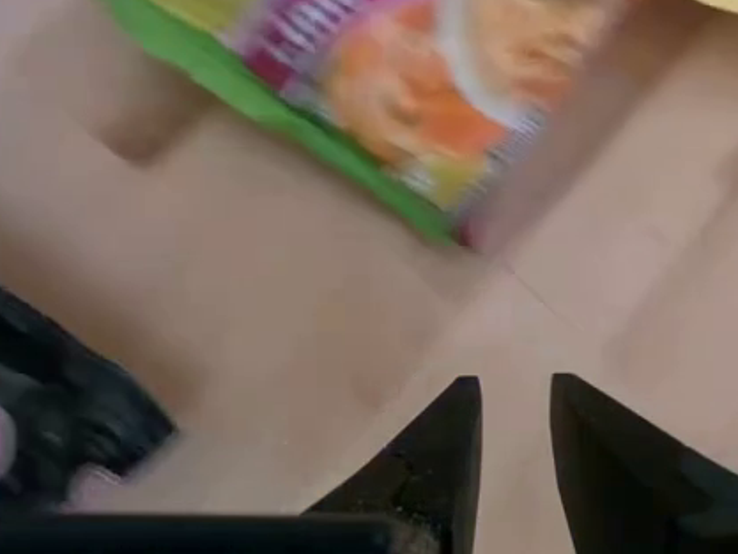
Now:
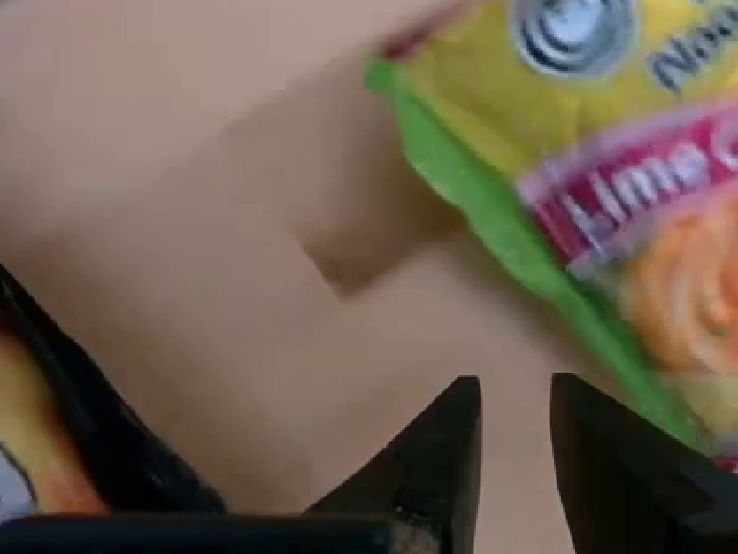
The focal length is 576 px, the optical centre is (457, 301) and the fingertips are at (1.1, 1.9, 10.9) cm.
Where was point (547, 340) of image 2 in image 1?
[329, 181]
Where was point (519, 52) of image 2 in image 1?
out of view
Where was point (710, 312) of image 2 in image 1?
[399, 107]
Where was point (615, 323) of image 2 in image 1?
[335, 135]
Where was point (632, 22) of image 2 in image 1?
out of view
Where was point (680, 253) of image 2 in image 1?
[362, 65]
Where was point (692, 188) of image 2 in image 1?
[357, 10]
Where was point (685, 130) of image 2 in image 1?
out of view
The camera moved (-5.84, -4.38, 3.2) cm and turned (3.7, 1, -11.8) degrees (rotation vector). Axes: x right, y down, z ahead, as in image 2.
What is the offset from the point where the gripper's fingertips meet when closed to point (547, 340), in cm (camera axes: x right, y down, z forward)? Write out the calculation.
Same point in image 1: (329, 181)
Lens distortion: small
Without the rotation = (329, 181) rotated by (-3.7, -1, 11.8) degrees = (343, 194)
Parallax in x = 343 - 547 = -204 px
Pixels from centre = 343 - 457 = -114 px
Depth = (focal length · move right - pixels from centre · move ahead) / parallax = (576 · (-5.84) - (-114) · 3.2) / (-204) = (-3363.84 - (-364.8)) / (-204) = -2999.04 / (-204) = 14.7 cm
Right of the camera = (x - centre x) · depth / focal length = (547 - 457) · 14.7 / 576 = 2.3 cm
Down from the camera = (y - centre y) · depth / focal length = (340 - 301) · 14.7 / 576 = 1.0 cm
Offset = (right, down, depth) - fingertips = (2.3, 1.0, 14.7) - (1.1, 1.9, 10.9) = (1.2, -0.9, 3.8) cm
Between the fingers? no
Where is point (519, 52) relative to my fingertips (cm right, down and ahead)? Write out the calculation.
Same point in image 1: out of view, so can't triangulate
Estimated depth ≈ 11.0 cm
Right of the camera = (x - centre x) · depth / focal length = (519 - 457) · 11.0 / 576 = 1.2 cm
Down from the camera = (y - centre y) · depth / focal length = (52 - 301) · 11.0 / 576 = -4.8 cm
Offset = (right, down, depth) - fingertips = (1.2, -4.8, 11.0) - (1.1, 1.9, 10.9) = (0.1, -6.7, 0.1) cm
Between the fingers? no
